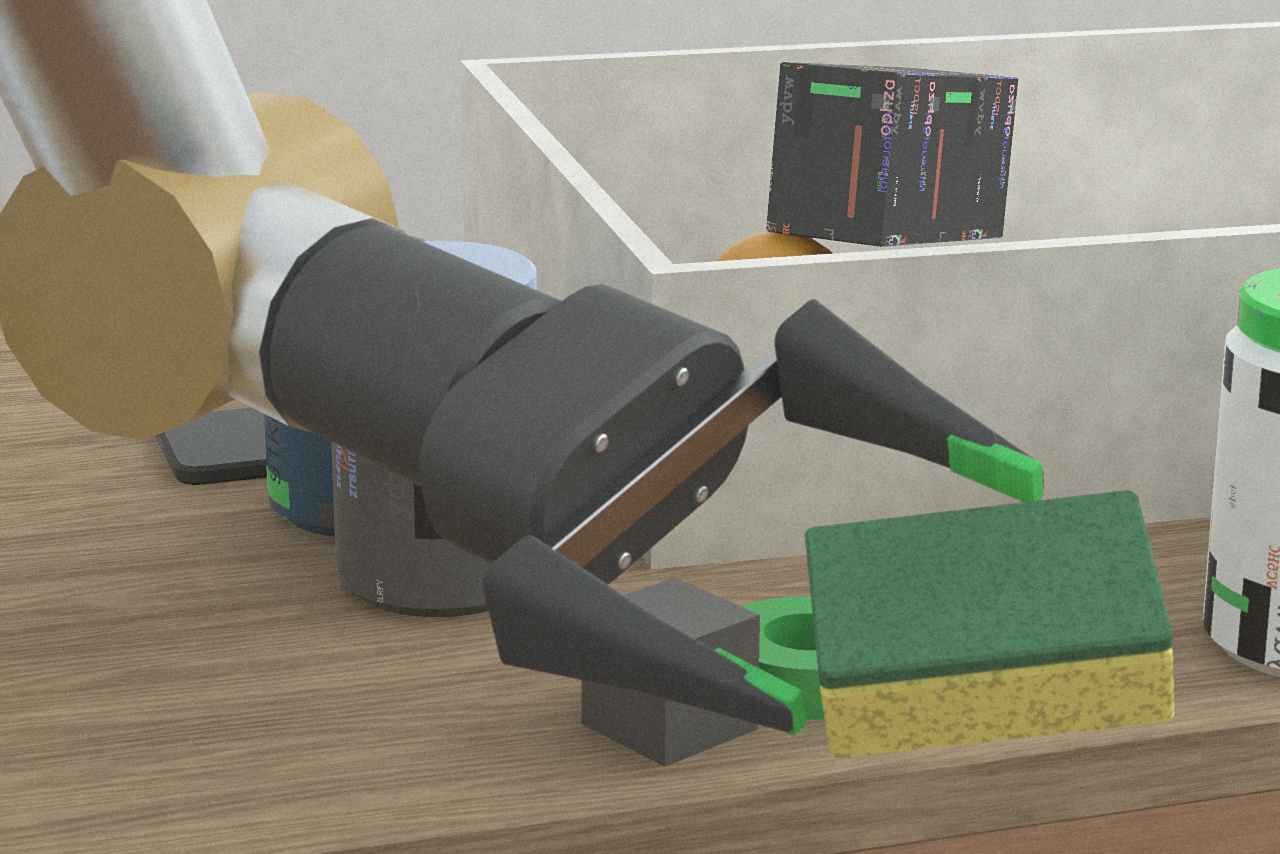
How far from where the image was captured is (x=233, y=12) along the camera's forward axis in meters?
3.864

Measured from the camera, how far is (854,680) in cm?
65.4

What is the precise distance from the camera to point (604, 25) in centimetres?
400.1

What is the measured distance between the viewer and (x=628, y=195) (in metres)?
1.396

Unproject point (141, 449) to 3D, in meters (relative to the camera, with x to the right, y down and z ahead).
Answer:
(-0.218, 0.010, 1.162)

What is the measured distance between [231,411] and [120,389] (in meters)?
0.356

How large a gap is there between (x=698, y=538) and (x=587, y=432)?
0.320 metres

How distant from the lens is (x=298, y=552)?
105.1 centimetres

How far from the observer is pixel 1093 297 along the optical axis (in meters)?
1.044

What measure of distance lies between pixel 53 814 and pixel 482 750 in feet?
0.465

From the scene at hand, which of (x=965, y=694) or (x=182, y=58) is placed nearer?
(x=965, y=694)

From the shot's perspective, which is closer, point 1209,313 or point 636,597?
point 636,597

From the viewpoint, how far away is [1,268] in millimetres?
838

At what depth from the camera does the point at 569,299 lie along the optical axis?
0.767m

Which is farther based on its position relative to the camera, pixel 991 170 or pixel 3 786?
pixel 991 170

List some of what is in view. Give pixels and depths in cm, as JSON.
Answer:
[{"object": "box", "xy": [890, 154], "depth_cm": 117.0}]

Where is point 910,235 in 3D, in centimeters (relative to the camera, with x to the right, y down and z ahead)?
(12.2, -8.6, 119.7)

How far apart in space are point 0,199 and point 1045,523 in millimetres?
3374
